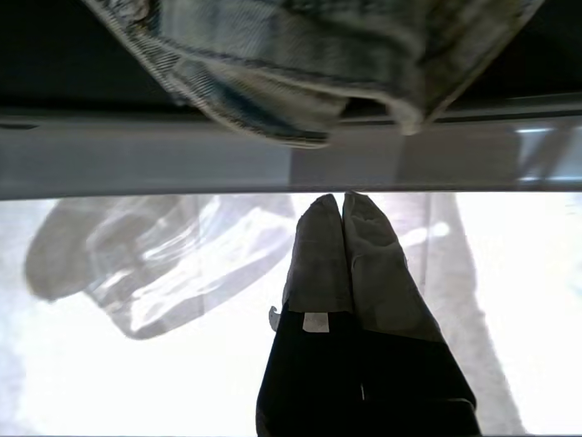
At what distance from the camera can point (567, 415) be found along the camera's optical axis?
0.480m

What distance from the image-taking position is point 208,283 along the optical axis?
25.61 inches

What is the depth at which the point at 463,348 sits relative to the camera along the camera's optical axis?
1.691 ft

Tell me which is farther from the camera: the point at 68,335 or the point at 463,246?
the point at 68,335

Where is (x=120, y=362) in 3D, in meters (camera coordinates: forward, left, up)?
(0.749, 0.311, -0.263)

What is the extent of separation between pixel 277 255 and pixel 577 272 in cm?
38.2

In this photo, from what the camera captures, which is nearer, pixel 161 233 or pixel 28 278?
pixel 161 233

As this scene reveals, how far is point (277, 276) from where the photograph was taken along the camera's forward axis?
0.601 metres

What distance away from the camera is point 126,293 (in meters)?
0.720

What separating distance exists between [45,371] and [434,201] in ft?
2.700

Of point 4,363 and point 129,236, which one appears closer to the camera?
point 129,236

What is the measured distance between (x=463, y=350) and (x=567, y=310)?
0.131 m

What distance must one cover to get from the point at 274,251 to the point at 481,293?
287mm

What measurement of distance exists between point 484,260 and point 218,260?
1.254 ft

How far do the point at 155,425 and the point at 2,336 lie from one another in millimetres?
402

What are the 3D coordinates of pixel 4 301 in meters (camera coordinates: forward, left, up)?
(0.845, 0.586, -0.169)

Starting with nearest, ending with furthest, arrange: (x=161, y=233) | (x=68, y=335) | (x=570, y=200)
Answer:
(x=570, y=200), (x=161, y=233), (x=68, y=335)

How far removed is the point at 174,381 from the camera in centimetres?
70.8

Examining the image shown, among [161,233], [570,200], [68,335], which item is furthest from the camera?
[68,335]

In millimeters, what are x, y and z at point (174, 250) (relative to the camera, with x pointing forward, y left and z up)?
(666, 189, -51)

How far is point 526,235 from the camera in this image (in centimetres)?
46.8

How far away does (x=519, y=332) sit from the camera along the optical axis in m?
0.487

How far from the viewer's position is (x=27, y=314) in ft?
2.707
